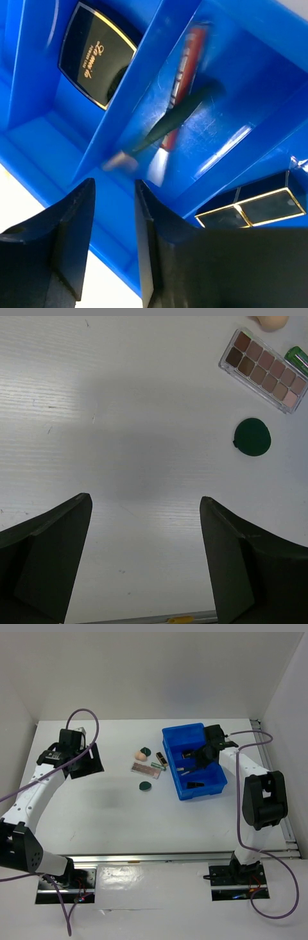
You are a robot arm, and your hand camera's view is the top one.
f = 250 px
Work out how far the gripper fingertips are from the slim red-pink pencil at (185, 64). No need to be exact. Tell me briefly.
Distance is 9 centimetres.
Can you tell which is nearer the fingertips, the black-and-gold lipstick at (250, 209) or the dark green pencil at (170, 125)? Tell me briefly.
The nearer one: the dark green pencil.
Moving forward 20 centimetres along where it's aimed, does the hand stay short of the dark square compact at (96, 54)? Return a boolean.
False
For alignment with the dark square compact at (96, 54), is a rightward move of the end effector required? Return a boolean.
False
